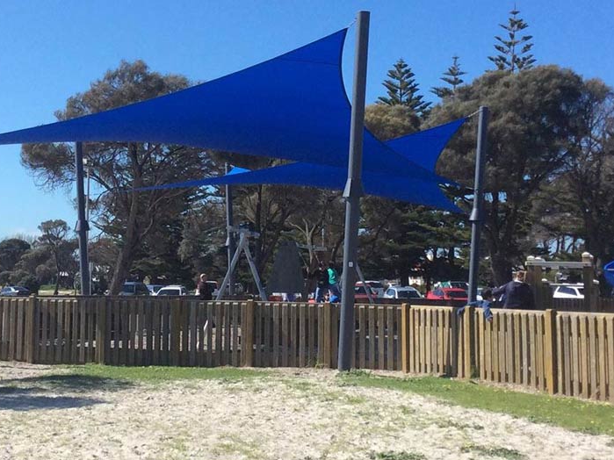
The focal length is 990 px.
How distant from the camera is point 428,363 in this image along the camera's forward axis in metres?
12.7

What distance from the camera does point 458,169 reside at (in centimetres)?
3722

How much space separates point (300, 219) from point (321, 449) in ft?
103

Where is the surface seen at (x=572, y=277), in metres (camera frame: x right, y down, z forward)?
(12.94, 2.36, 50.75)

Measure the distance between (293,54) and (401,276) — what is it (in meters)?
37.6

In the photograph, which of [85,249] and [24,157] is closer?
[85,249]

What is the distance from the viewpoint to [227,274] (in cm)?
1961

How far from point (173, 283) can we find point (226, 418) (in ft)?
169

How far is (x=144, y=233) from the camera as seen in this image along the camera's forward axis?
32830mm

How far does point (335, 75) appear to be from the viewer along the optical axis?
1579cm

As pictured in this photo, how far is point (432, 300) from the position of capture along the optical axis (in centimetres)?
2017

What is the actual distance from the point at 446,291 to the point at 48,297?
27997 millimetres

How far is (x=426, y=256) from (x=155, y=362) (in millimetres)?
39729

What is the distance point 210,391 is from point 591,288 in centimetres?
1266

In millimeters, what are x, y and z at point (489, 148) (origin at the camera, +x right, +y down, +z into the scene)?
(6700, -3010, 37812)

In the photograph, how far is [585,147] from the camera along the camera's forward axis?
38187mm

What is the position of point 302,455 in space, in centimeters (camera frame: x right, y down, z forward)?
(-3, 157, 694)

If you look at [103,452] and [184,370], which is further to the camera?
[184,370]

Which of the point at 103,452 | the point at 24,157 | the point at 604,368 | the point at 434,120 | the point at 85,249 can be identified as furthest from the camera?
the point at 434,120

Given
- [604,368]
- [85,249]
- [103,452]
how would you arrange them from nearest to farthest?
1. [103,452]
2. [604,368]
3. [85,249]

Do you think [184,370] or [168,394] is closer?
[168,394]

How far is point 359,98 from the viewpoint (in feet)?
41.0

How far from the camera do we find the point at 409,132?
3697cm
